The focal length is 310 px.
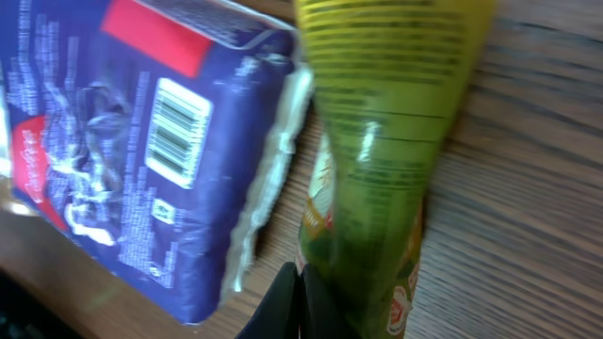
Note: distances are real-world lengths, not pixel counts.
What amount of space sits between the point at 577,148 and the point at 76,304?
0.400m

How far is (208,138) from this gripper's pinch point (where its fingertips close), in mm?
52

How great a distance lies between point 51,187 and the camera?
0.461 feet

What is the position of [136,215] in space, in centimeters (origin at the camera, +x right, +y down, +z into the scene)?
(-6.3, 1.8, 11.8)

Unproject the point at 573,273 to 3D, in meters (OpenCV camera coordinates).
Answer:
(0.101, 0.039, 0.112)

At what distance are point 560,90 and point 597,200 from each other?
0.130ft

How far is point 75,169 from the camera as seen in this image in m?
0.125

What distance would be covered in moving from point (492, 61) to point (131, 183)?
0.135 meters

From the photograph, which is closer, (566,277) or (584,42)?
(584,42)

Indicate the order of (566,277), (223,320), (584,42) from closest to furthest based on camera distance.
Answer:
(584,42), (566,277), (223,320)

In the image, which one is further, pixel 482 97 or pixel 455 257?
pixel 455 257

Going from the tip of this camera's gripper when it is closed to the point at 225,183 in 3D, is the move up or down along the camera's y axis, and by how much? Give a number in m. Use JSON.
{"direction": "up", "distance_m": 0.030}

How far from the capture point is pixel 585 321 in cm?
11.5

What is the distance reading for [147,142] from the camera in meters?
0.104

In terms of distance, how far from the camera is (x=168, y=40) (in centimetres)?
8.9

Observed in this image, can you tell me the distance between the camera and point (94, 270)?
266 millimetres

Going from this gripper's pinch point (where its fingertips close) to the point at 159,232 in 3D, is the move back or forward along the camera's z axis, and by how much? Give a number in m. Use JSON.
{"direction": "forward", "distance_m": 0.022}

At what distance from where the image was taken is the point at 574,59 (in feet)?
0.309

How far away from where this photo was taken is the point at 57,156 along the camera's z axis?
129 millimetres

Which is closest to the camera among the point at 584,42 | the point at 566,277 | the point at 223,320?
the point at 584,42

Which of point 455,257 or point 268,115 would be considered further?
point 455,257

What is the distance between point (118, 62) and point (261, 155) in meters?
0.055

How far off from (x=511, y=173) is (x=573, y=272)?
0.043 m

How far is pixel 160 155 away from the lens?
0.104 metres

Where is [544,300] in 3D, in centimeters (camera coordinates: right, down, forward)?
(9.6, 5.2, 11.8)

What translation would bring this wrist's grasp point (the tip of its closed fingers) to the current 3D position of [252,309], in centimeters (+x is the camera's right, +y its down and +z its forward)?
(-2.9, 5.4, 9.8)

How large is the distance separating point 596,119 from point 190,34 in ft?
0.420
